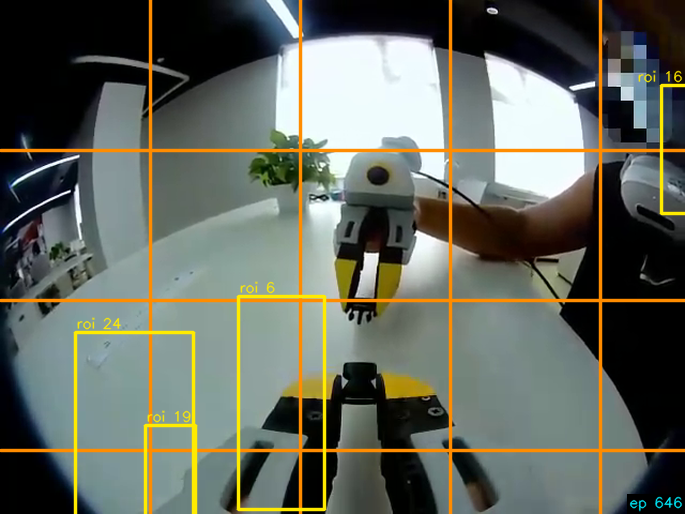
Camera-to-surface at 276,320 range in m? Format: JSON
{"estimate_m": 0.240}

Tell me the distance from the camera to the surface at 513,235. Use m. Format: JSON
{"estimate_m": 0.327}

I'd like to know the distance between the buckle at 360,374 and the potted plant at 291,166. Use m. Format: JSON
{"estimate_m": 0.823}

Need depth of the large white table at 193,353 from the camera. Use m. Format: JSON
{"estimate_m": 0.179}

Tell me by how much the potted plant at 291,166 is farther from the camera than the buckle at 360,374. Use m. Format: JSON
{"estimate_m": 0.650}

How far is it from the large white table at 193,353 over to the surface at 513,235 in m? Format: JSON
{"estimate_m": 0.494}

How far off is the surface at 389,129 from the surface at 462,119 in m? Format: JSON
{"estimate_m": 0.815}

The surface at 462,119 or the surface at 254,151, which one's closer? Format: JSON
{"estimate": "surface at 462,119"}

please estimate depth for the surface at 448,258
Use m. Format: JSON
{"estimate_m": 0.394}

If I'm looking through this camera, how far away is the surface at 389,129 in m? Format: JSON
{"estimate_m": 2.006}

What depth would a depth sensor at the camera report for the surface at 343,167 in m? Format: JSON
{"estimate_m": 2.228}

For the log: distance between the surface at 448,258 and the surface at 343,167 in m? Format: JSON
{"estimate_m": 2.135}

